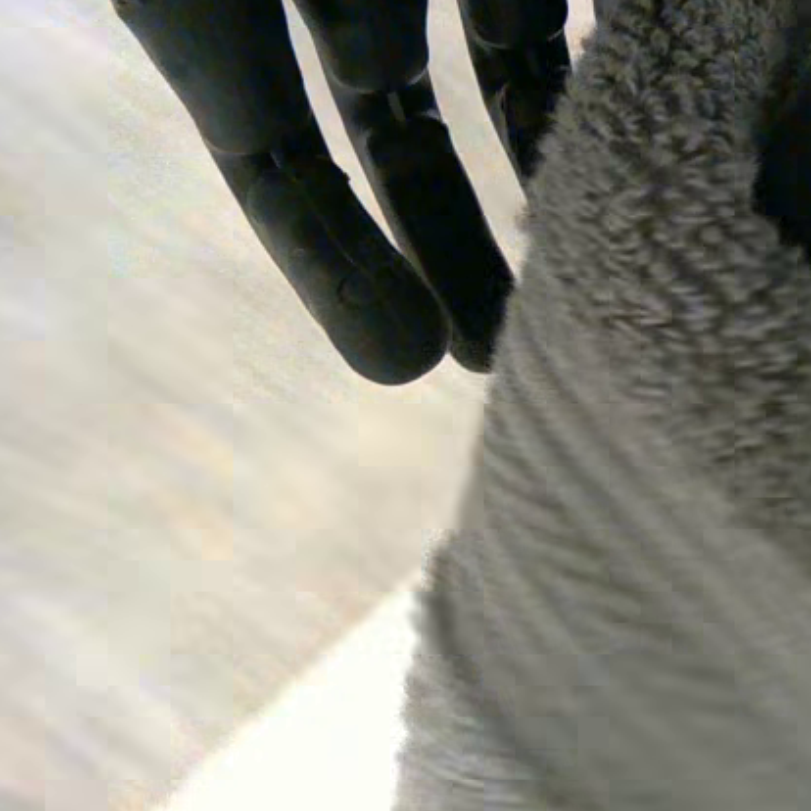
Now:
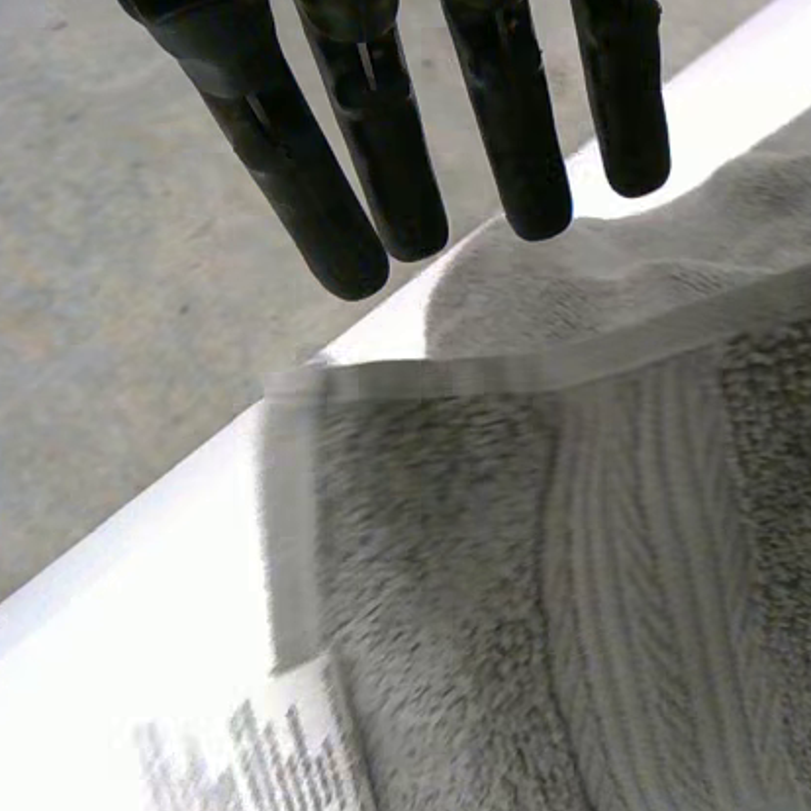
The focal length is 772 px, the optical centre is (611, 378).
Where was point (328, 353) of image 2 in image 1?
hidden
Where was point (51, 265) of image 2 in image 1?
[216, 443]
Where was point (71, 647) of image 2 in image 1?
out of view
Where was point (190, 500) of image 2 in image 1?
[368, 725]
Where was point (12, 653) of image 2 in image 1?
out of view
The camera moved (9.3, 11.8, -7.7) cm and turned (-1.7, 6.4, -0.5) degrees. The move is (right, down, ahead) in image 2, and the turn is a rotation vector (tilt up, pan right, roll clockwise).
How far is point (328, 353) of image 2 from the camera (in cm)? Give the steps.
Same point in image 1: hidden, so can't triangulate
Depth by eye ≈ 69.9 cm
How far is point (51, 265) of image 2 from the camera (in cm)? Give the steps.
Same point in image 1: (216, 443)
Lens distortion: small
Corrected for the turn = (216, 443) rotated by (1.7, -6.4, 0.5) degrees = (101, 419)
Shift in y = 419 − 265 = 154 px
Pixels from centre = 419 − 378 = 41 px
Depth = (focal length × move down − pixels from centre × move ahead) / shift = (772 × 11.8 − 41 × (-7.7)) / 154 = (9109.6 − (-315.7)) / 154 = 9425.3 / 154 = 61.2 cm
